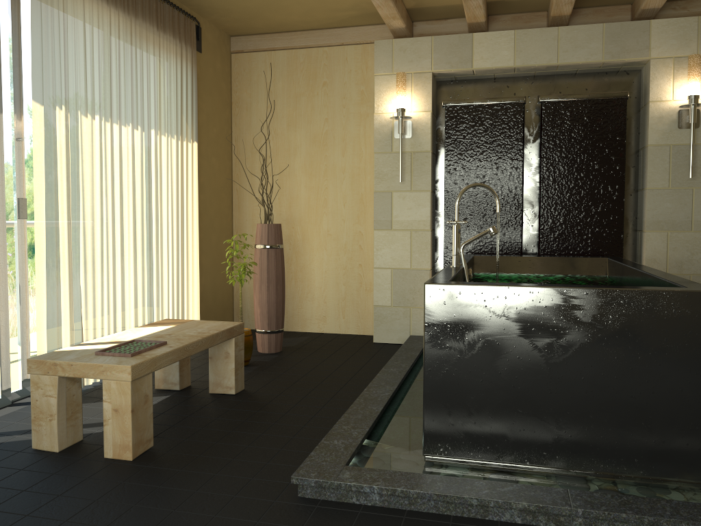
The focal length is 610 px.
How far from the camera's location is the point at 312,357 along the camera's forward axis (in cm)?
445

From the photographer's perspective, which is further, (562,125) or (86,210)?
(562,125)

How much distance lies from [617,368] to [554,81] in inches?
124

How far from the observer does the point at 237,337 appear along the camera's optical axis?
11.4ft

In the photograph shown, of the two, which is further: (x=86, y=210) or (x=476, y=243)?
(x=476, y=243)

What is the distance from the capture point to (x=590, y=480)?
2.31 metres

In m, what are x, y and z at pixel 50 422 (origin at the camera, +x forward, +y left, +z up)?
(2.61, 1.29, -0.73)

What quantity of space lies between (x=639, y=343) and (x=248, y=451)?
1646mm

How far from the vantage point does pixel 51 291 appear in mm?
3321

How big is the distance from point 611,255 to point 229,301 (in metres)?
3.24

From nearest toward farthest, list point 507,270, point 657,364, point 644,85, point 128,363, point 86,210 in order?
point 657,364 → point 128,363 → point 86,210 → point 507,270 → point 644,85

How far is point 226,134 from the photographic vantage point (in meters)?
5.42

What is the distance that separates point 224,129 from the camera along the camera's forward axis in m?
5.39

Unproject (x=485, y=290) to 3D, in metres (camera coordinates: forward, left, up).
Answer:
(2.37, -0.53, -0.14)

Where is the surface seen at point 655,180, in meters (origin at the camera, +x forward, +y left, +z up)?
(4.37, -2.20, 0.53)

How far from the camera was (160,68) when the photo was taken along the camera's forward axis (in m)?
4.31

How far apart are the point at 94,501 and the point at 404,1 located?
3935 mm

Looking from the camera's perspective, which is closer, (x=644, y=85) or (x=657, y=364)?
(x=657, y=364)

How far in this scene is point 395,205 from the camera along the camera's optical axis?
485 centimetres

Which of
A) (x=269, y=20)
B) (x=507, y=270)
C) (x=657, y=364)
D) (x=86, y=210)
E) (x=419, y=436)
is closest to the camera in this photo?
(x=657, y=364)

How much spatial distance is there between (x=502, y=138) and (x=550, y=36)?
0.81 m

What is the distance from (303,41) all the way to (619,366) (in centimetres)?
405

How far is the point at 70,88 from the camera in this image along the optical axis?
3.44 m
